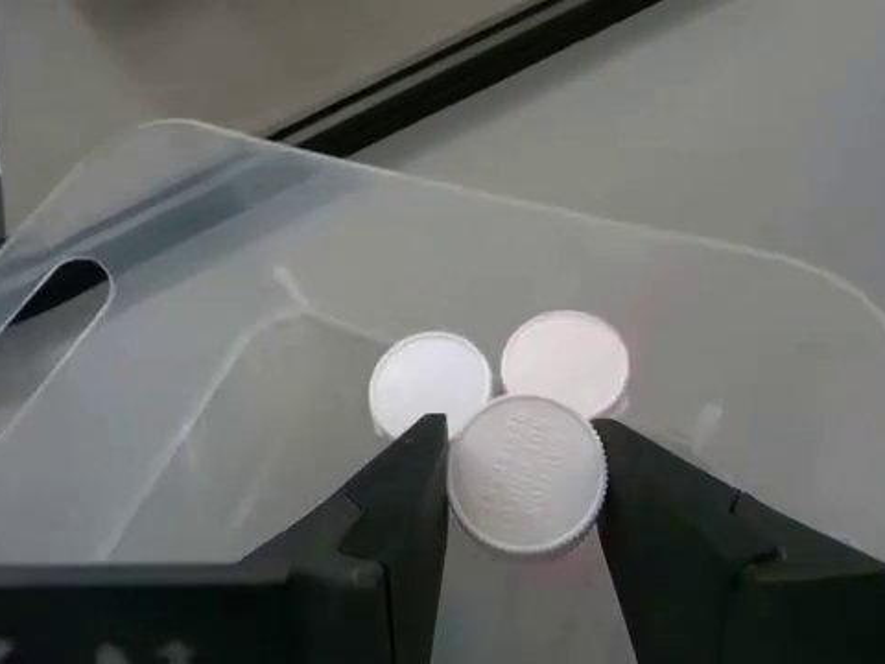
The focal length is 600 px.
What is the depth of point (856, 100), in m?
0.235
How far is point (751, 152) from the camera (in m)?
0.232
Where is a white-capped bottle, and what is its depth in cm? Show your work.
Position in the image: (530, 474)
Edge pixels: (528, 395), (528, 556)
Size in pixels = 556 - 395 = 161 px
True size ~ 2.5 cm
Distance from the camera = focal length * true size / size in pixels = 600 * 2.5 / 161 = 9.3 cm
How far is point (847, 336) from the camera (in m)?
0.191
